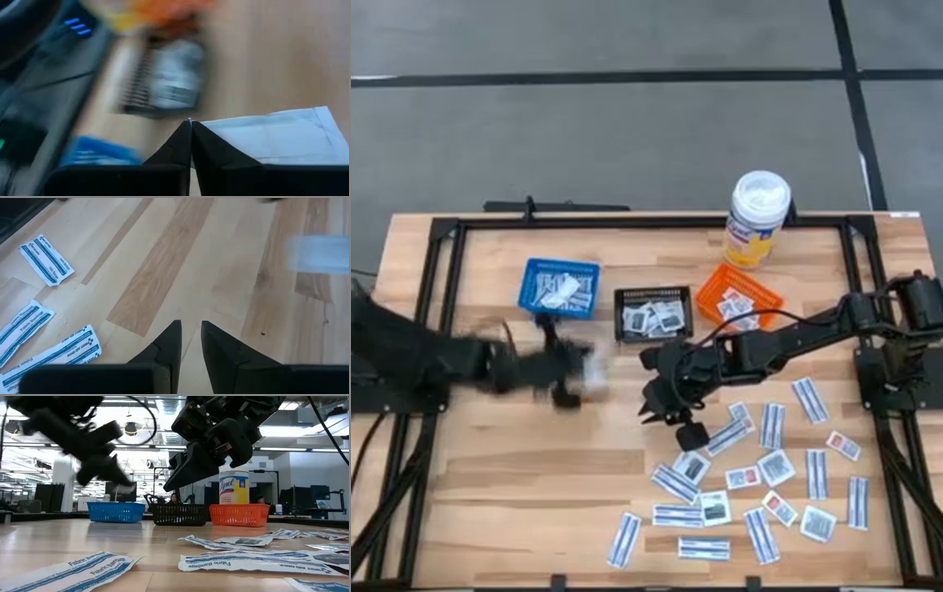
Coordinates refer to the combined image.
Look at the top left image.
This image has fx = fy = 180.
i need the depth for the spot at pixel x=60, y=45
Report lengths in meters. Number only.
2.32

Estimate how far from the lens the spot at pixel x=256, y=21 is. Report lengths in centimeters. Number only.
24

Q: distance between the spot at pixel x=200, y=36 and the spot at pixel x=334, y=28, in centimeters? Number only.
16

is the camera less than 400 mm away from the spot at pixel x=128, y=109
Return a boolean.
True

